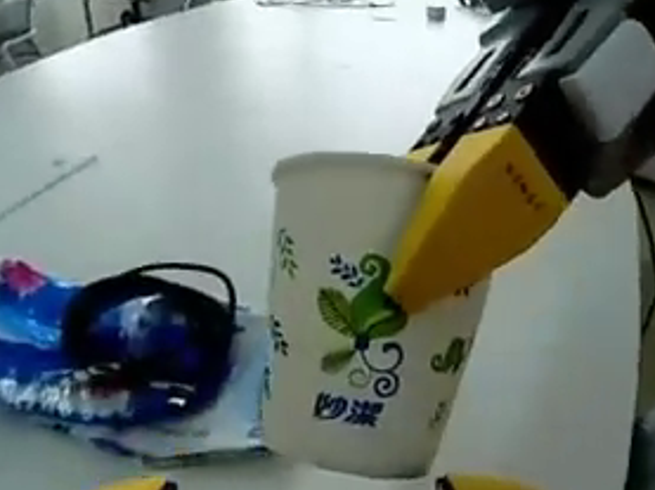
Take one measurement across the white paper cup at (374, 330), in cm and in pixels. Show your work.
Actual span ≈ 8.0 cm
Opposite edges: (369, 474), (382, 157)
Span in pixels = √((382 - 369)² + (474 - 157)²) = 317 px
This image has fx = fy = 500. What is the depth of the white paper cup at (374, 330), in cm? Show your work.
Distance = focal length · actual span / span in pixels = 500 · 8.0 / 317 = 12.6 cm
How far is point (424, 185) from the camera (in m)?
0.120
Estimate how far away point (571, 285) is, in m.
0.350
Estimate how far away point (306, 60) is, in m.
0.812
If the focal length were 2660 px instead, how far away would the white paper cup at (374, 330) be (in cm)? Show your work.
Distance = focal length · actual span / span in pixels = 2660 · 8.0 / 317 = 67.1 cm
